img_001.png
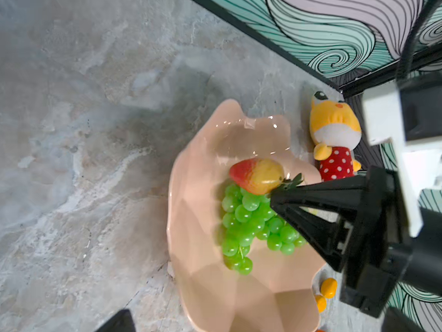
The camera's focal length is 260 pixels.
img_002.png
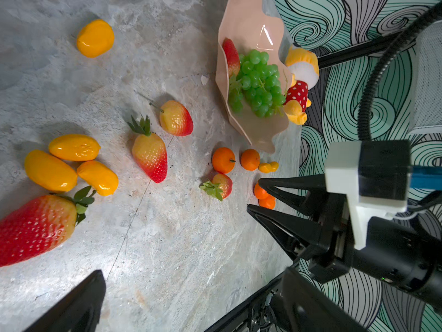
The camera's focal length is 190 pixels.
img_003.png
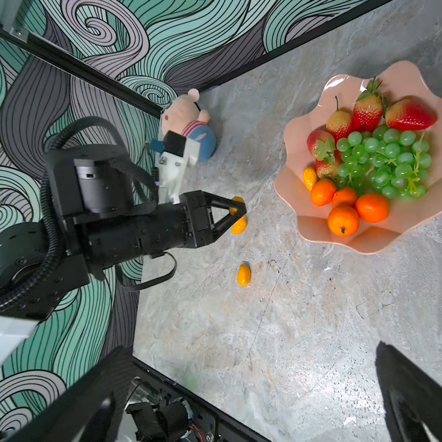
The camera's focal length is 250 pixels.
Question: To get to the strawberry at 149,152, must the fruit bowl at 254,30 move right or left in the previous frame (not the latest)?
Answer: Left.

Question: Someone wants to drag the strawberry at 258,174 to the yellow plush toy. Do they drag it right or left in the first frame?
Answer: Right.

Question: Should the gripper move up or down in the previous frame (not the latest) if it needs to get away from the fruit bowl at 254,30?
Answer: Down.

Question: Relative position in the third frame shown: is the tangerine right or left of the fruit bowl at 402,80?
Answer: Left.

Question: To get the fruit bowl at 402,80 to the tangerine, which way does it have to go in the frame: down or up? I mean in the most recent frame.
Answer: Down.

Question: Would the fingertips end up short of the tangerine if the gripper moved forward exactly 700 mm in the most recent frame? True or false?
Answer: False.

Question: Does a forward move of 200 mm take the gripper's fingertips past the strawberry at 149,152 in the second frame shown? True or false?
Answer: True.

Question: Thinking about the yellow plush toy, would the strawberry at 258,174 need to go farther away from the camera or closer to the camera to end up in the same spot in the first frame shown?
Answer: Farther.

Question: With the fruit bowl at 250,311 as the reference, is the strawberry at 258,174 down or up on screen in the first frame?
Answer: Up.

